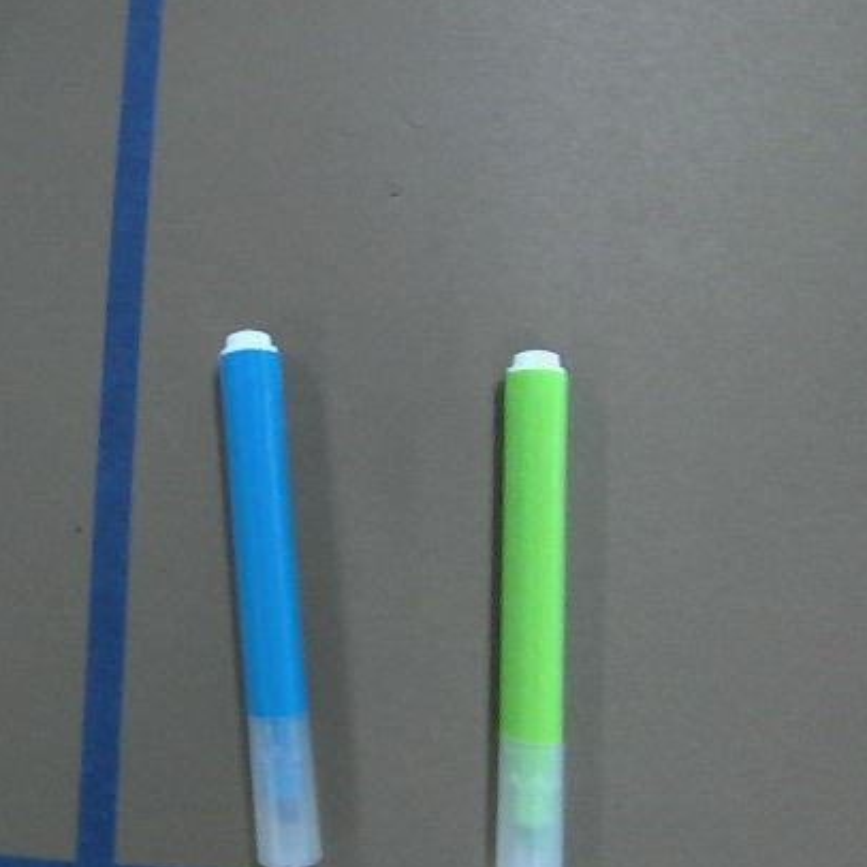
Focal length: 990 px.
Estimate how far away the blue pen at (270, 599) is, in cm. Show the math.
Physical size ≈ 1.5 cm
Opposite edges: (237, 602), (296, 597)
Size in the image = √((296 - 237)² + (602 - 597)²) = 59 px
Distance = focal length × physical size / size in the image = 990 × 1.5 / 59 = 25.2 cm
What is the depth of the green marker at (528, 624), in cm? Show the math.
Physical size ≈ 1.4 cm
Opposite edges: (502, 624), (562, 624)
Size in the image = 562 - 502 = 60 px
Distance = focal length × physical size / size in the image = 990 × 1.4 / 60 = 23.1 cm
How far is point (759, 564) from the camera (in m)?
0.250
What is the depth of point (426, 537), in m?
0.253
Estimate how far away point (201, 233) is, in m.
0.269
